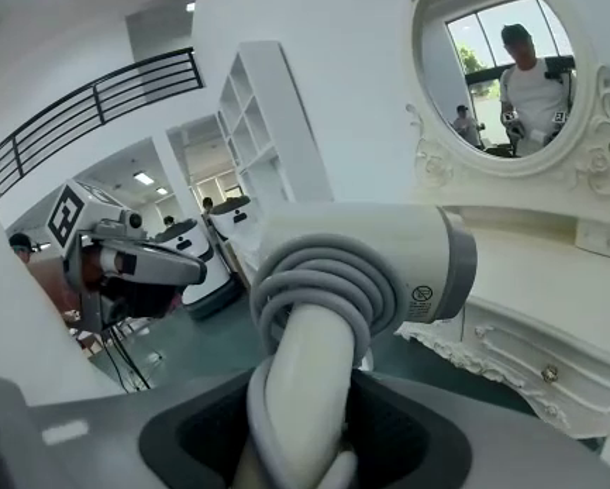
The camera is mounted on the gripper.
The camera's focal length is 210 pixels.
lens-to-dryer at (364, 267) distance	3.8 in.
